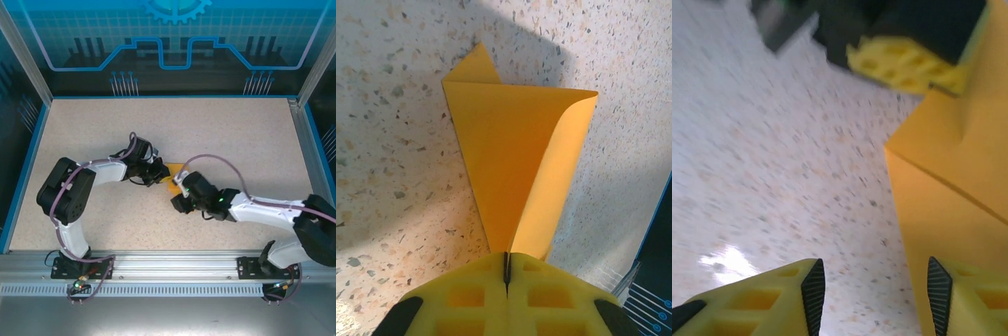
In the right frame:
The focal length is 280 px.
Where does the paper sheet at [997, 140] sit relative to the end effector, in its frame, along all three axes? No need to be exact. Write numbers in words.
Right: seven centimetres, up: two centimetres and forward: eight centimetres.
